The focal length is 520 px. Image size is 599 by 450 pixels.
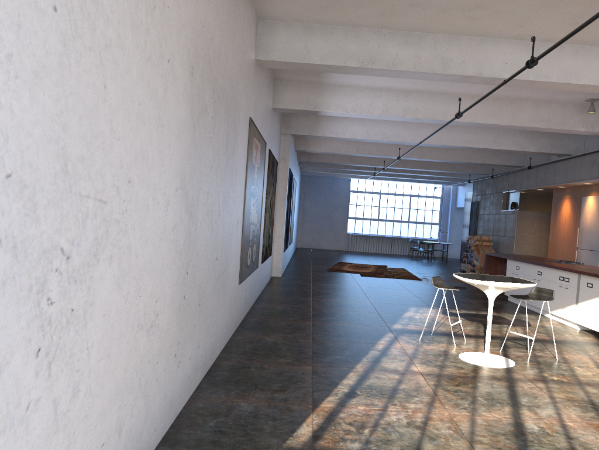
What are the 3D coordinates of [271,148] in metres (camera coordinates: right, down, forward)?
(-0.97, -1.68, 9.91)

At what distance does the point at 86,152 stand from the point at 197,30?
191cm

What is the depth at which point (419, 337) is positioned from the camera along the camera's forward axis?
22.6ft

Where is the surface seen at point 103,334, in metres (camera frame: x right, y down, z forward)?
(-0.95, 0.43, 2.25)

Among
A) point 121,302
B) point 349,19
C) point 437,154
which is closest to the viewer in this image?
point 121,302

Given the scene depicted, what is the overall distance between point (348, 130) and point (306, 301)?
5.01m

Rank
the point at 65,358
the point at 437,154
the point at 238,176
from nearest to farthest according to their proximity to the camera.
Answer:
the point at 65,358 < the point at 238,176 < the point at 437,154

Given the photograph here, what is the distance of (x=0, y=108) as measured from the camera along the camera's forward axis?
1.41m

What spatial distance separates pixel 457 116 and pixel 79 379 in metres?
7.55

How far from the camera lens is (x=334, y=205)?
1009 inches

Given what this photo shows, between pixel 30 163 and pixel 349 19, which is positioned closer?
pixel 30 163

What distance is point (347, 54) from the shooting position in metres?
6.67

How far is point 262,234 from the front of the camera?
9448 mm

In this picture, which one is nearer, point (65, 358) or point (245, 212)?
point (65, 358)

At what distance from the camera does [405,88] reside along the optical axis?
372 inches

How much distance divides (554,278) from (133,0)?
8.58 metres

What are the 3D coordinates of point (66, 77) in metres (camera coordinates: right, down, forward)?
(-0.87, -0.54, 1.76)

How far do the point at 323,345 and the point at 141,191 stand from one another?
3.93m

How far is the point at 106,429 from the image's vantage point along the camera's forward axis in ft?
7.75

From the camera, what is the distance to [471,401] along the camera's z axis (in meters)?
4.50

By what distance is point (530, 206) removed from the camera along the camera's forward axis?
15.3m

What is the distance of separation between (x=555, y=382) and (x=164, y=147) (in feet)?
14.6

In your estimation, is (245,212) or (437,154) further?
(437,154)
